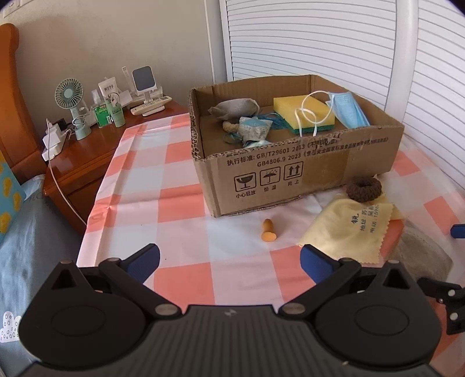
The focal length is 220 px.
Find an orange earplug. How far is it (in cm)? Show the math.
Position in the image: (269, 230)
Endpoints: (268, 218), (268, 242)
Apparent span = 242 - 218 = 24 px
Real span ≈ 2.3 cm
Distance = focal length · real span / apparent span = 220 · 2.3 / 24 = 21.1 cm
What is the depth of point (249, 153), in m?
0.18
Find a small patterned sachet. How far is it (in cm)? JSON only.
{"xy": [256, 128], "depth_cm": 27.0}
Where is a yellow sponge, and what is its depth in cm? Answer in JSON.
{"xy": [293, 109], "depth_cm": 29.2}
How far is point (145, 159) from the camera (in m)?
0.32
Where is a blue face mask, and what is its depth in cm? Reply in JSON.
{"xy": [347, 109], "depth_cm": 20.5}
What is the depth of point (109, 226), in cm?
22.7
